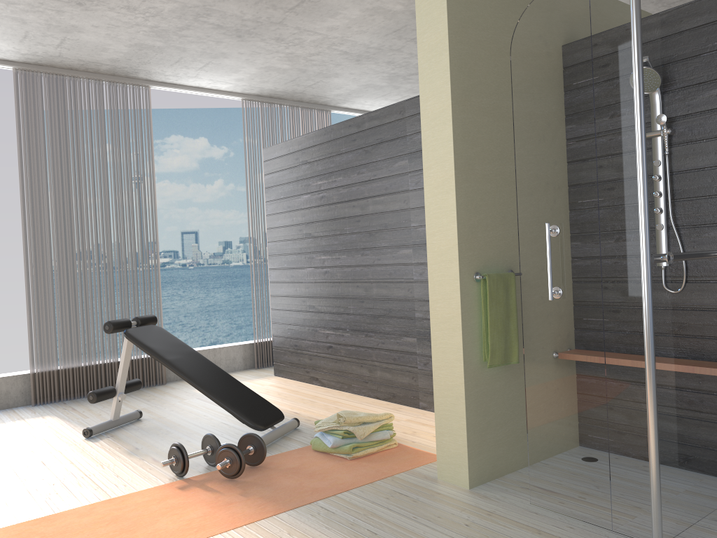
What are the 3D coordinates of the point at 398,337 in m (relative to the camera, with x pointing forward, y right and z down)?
(4.45, 0.29, 0.49)

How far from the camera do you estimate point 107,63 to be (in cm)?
509

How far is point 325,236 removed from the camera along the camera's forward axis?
5.11m

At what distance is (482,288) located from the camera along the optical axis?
2832mm

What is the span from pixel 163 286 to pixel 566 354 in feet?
110

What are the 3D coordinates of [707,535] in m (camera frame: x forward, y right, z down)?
(2.25, 1.26, 0.96)

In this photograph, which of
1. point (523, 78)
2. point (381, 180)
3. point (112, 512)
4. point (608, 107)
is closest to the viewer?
point (608, 107)

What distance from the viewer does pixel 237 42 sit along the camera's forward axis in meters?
4.76

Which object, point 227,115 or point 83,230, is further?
point 227,115

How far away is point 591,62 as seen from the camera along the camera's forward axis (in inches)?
89.0

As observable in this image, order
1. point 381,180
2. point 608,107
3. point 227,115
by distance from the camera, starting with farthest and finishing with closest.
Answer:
point 227,115 → point 381,180 → point 608,107

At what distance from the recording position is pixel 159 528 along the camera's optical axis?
2.54 metres

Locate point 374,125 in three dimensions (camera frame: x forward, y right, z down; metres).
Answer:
(4.56, 0.12, -1.05)

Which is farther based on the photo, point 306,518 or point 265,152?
point 265,152

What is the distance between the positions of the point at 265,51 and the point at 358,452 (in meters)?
3.30

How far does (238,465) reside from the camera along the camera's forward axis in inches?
119

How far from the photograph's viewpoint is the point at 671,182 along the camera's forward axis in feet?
7.37

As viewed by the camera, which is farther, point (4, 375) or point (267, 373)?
point (267, 373)

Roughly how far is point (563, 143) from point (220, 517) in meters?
2.06

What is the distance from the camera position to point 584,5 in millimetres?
2273

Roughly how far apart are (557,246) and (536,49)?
0.78 m

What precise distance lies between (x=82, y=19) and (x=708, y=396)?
14.0 feet

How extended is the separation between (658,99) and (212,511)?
2416mm
